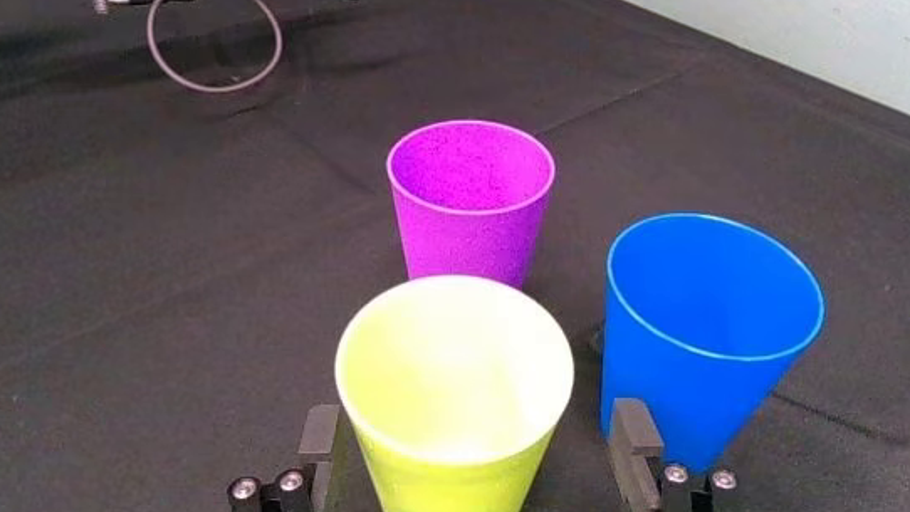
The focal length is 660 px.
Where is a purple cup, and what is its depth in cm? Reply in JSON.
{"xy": [470, 180], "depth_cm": 29.4}
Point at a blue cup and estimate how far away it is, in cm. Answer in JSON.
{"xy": [714, 306], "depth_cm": 24.1}
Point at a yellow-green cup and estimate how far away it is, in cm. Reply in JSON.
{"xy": [452, 365], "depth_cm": 21.0}
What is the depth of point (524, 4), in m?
0.596
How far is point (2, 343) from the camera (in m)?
0.286
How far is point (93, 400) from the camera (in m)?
0.264
